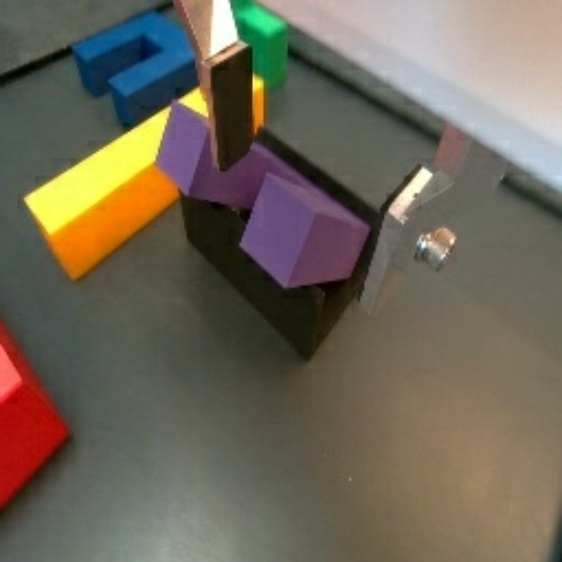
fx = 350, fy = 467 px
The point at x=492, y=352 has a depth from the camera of 22.8 cm.
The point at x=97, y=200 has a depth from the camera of 23.1 cm.
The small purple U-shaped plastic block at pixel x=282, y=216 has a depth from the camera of 15.7 cm.
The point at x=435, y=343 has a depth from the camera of 23.0 cm.
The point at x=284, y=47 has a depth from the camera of 36.4 cm.
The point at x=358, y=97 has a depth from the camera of 37.3 cm.
